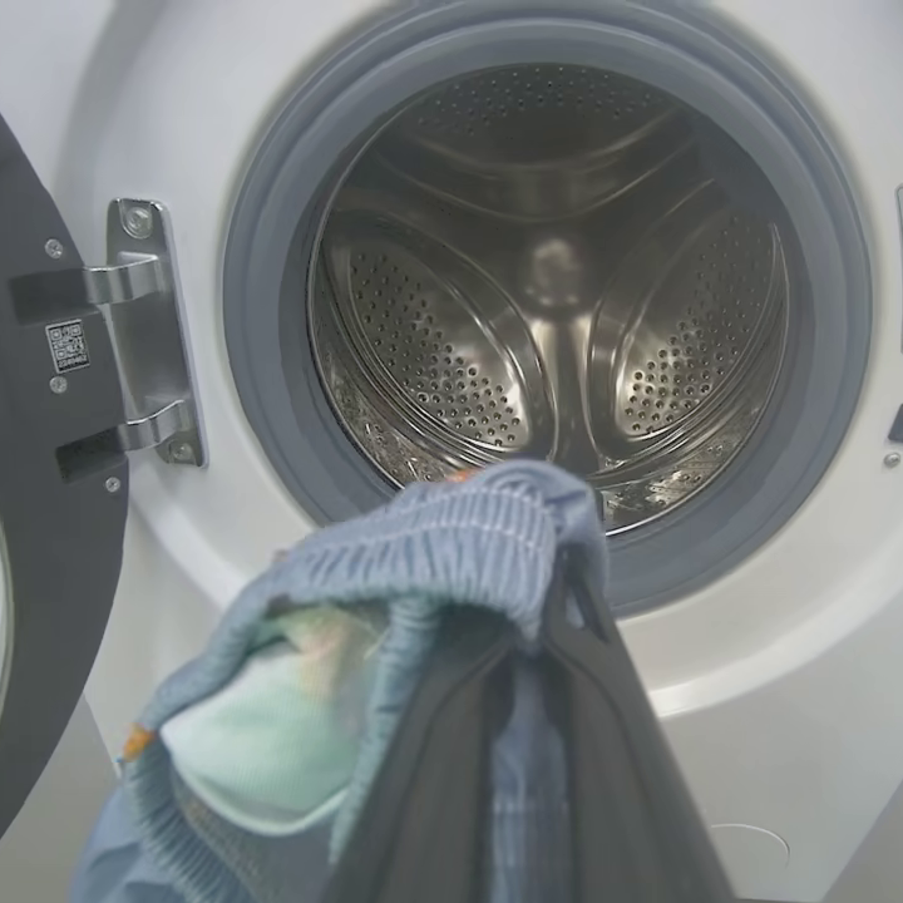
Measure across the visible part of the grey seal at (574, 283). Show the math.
Real size ≈ 30.3 cm
Endpoints: (240, 182), (864, 371)
Size in the image = √((864 − 240)² + (371 − 182)²) = 652 px
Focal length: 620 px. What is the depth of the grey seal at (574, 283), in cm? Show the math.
Depth = focal length × real size ÷ size in the image = 620 × 30.3 ÷ 652 = 28.8 cm
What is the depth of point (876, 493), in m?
0.333
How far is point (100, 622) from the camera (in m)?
0.284
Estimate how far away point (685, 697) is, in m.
0.385
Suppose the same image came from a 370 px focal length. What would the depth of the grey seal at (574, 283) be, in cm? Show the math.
Depth = focal length × real size ÷ size in the image = 370 × 30.3 ÷ 652 = 17.2 cm
